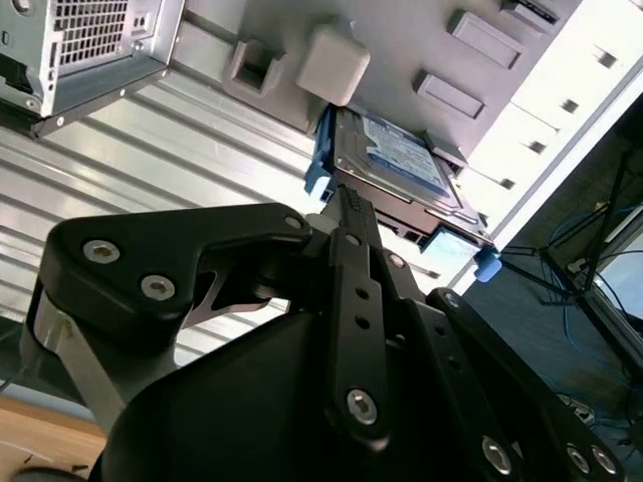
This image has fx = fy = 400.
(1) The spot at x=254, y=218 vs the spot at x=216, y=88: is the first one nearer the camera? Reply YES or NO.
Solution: YES
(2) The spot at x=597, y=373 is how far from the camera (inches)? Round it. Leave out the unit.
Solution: 66
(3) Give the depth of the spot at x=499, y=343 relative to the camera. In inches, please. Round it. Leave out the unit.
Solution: 4
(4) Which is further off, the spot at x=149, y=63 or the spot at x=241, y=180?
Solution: spot at x=241, y=180
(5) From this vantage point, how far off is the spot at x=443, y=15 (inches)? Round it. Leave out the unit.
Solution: 11
